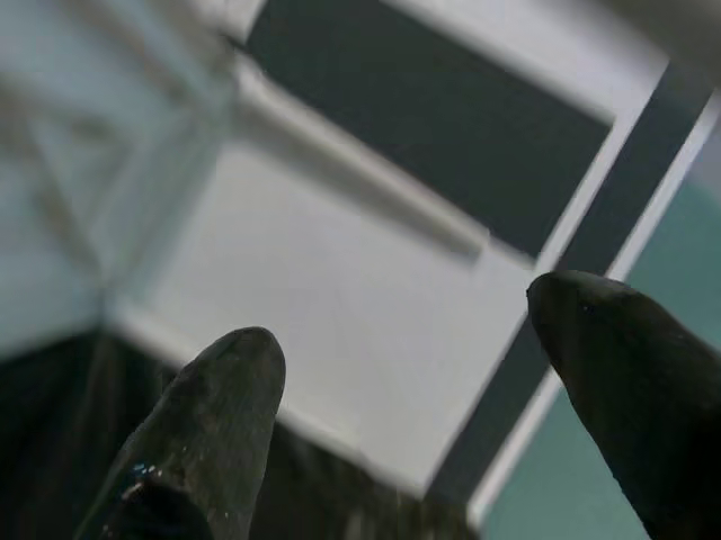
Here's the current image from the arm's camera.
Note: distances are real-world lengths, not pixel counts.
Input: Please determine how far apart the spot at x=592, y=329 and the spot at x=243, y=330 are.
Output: Approx. 65 mm.
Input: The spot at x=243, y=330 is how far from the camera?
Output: Approx. 93 mm.
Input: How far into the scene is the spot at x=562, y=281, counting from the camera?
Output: Approx. 88 mm.
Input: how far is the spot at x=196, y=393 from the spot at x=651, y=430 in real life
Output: Approx. 65 mm.
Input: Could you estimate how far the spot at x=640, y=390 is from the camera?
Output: Approx. 66 mm.
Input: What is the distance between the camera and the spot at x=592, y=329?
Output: Approx. 77 mm.
